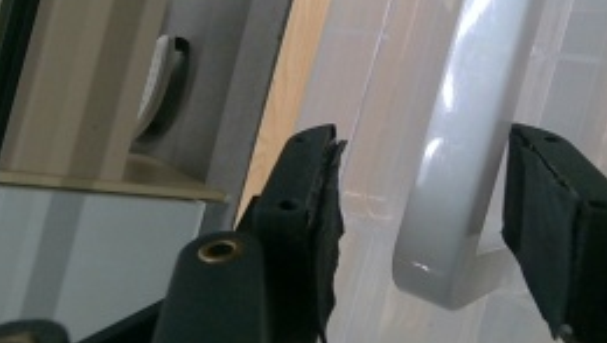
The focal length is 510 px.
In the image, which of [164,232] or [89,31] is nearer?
[89,31]

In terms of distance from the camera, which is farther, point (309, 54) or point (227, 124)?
point (227, 124)

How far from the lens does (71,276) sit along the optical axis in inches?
54.95

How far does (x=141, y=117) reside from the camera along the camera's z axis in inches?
75.30

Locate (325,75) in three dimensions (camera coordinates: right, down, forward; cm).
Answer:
(2.1, -8.7, 45.6)

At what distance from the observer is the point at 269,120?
510 millimetres

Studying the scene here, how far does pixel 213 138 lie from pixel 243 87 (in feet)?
0.697

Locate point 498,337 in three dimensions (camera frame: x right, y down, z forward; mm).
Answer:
(120, 102, 306)

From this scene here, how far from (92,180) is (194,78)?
0.624 meters

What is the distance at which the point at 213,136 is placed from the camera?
1.746 metres

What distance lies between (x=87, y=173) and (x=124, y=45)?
34.6 centimetres

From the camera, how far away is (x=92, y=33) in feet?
4.344

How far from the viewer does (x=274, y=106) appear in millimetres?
508

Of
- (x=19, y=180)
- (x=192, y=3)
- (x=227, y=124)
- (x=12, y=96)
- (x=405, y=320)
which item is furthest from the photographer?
(x=192, y=3)

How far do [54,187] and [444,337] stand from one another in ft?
4.023

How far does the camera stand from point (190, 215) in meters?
1.569

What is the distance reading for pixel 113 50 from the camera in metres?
1.361
